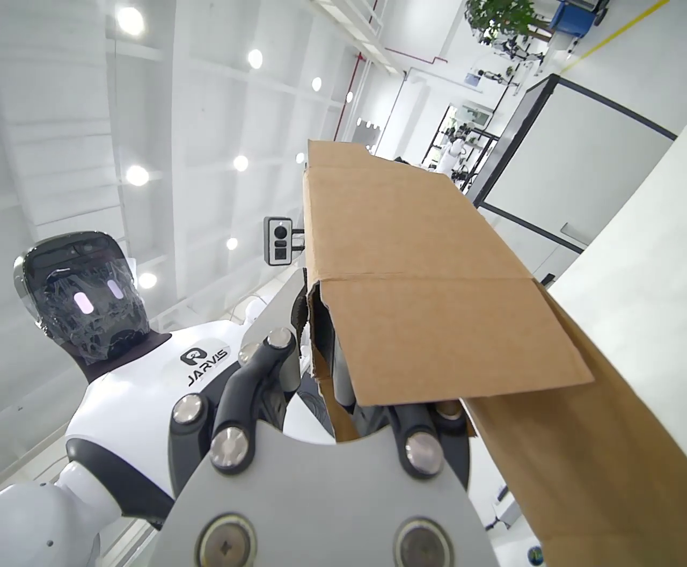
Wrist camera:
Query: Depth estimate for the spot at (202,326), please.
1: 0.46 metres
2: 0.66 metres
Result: 1
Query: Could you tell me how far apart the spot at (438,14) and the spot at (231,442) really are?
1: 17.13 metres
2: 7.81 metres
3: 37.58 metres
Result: 2
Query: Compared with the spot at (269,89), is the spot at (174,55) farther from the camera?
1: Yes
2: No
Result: 2
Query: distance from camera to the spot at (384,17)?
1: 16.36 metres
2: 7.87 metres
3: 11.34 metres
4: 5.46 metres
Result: 4
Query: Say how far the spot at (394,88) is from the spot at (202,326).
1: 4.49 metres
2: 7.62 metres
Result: 2
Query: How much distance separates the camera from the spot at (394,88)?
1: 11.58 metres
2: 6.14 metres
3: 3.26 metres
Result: 2
